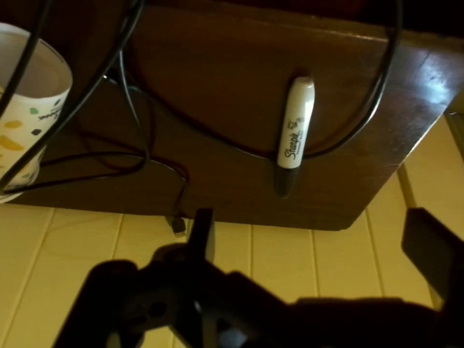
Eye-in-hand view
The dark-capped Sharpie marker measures 0.02 meters across.
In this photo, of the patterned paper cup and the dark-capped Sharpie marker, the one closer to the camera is the patterned paper cup.
